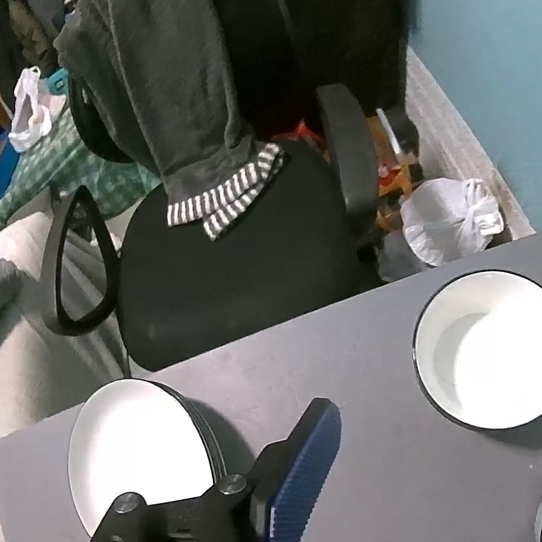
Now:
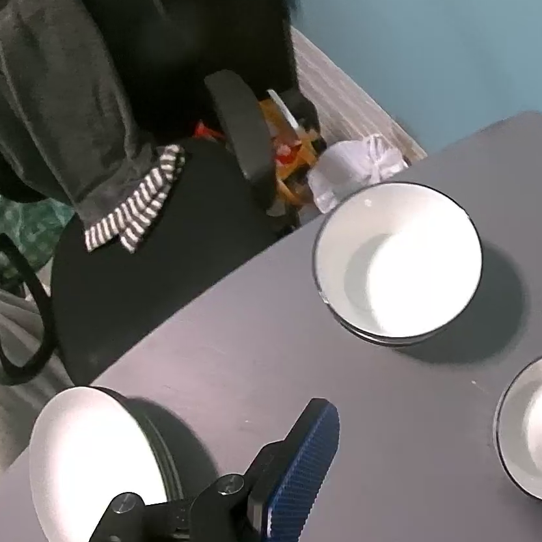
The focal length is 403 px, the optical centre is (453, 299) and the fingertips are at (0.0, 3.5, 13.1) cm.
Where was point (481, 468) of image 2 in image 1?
out of view
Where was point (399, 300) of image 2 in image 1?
[483, 382]
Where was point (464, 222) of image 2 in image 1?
out of view
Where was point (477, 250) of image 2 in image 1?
out of view
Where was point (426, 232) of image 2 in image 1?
[520, 320]
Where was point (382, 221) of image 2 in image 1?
[484, 301]
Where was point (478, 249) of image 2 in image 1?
out of view
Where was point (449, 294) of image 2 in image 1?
[533, 395]
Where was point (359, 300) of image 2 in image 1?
[444, 371]
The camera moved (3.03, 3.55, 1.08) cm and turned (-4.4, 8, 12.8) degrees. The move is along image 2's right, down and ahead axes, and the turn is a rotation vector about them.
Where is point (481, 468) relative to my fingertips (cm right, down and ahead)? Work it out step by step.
Same point in image 1: out of view, so can't triangulate
Depth by eye ≈ 28.9 cm
Right of the camera ≈ 2.1 cm
Down from the camera ≈ 12.9 cm
Offset = (right, down, depth) − fingertips = (2.1, 12.9, 28.9) − (0.0, 3.5, 13.1) = (2.1, 9.4, 15.8) cm
Between the fingers? no
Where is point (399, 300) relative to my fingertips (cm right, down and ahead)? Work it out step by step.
Same point in image 1: (483, 382)
Lens distortion: small
Without the rotation = (483, 382) rotated by (4.4, -8, -12.8) degrees = (441, 348)
Disparity in y = 348 − 300 = 48 px
Pixels from centre = 348 − 299 = 49 px
Depth = (focal length × move down − pixels from centre × move ahead) ÷ disparity = (403 × 3.55 − 49 × 1.08) ÷ 48 = (1430.65 − 52.92) ÷ 48 = 1377.73 ÷ 48 = 28.7 cm
Right of the camera = (x − centre x) × depth ÷ focal length = (399 − 453) × 28.7 ÷ 403 = -3.8 cm
Down from the camera = (y − centre y) × depth ÷ focal length = (300 − 299) × 28.7 ÷ 403 = 0.1 cm
Offset = (right, down, depth) − fingertips = (-3.8, 0.1, 28.7) − (0.0, 3.5, 13.1) = (-3.8, -3.4, 15.6) cm
Between the fingers? no
